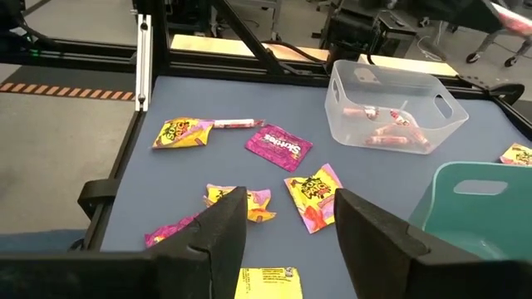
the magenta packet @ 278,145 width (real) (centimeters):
8
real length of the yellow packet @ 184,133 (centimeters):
7
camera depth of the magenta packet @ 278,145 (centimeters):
40
